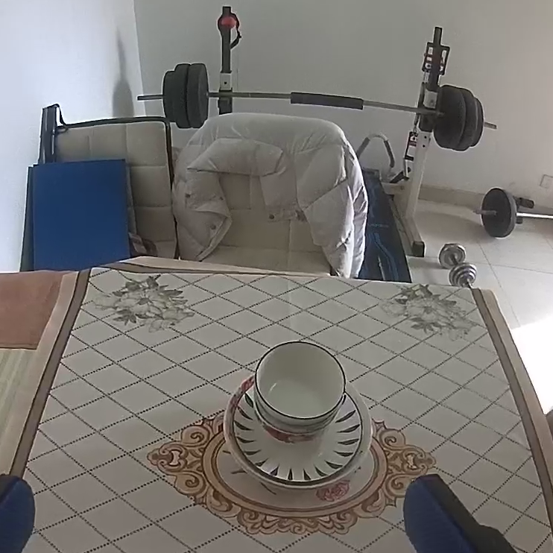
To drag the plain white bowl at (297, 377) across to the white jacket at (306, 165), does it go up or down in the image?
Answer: up
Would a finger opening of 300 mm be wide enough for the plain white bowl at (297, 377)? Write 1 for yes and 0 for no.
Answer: 1
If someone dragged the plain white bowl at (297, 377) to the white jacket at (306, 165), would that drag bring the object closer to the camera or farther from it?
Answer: farther
